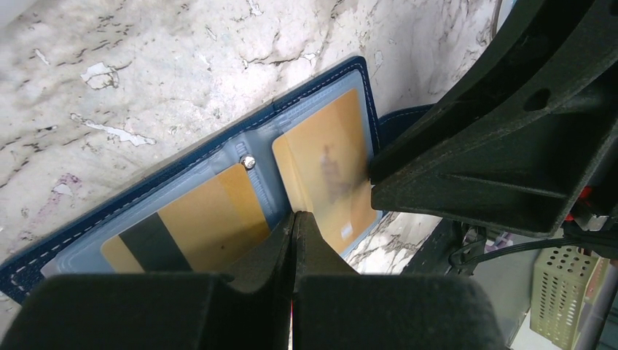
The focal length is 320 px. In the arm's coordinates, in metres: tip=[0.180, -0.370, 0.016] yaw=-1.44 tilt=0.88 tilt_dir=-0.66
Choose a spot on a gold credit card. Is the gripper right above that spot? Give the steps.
Gold credit card: at (321, 149)
Going straight down, the gripper lands at: (287, 213)
Error right in the image ~ 0.015 m
Error up in the image ~ 0.030 m
Image right, in the arm's axes = (cos(yaw), sin(yaw)) = (cos(-1.44), sin(-1.44)) = (0.130, -0.991)
Image up, in the arm's axes = (-sin(yaw), cos(yaw)) = (0.991, 0.130)
Move = error right * image right + error up * image up = 0.015 * (0.130, -0.991) + 0.030 * (0.991, 0.130) = (0.032, -0.011) m
New position = tip + move = (0.180, -0.370) + (0.032, -0.011) = (0.212, -0.381) m
Distance to move = sqrt(0.032**2 + (-0.011)**2) = 0.034 m
Lined up (within 0.02 m)? 0.034 >= 0.02, so no
